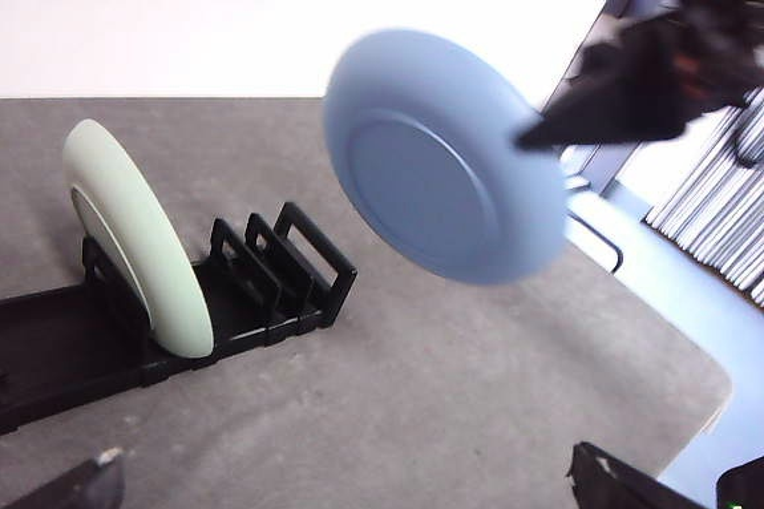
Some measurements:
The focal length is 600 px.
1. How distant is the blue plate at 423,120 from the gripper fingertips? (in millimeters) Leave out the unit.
285
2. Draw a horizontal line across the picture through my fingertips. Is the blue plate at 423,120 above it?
yes
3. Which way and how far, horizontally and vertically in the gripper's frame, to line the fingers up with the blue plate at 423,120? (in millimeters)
right by 43, then up by 56
